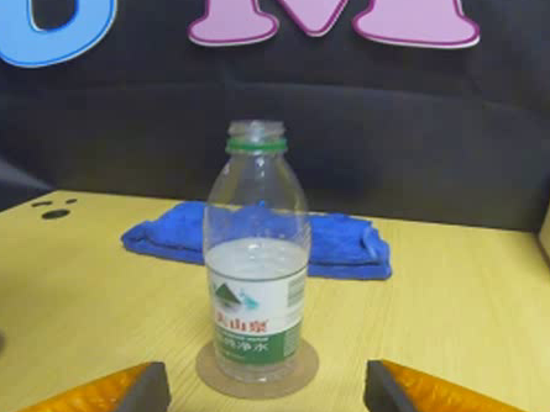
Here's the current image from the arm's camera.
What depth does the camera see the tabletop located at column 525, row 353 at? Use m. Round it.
0.25 m.
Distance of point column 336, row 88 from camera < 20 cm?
No.
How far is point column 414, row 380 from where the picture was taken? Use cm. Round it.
12 cm.
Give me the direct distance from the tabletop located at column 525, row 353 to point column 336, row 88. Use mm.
431 mm.
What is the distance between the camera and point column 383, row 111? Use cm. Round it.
49 cm.
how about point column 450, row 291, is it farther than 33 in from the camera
No.
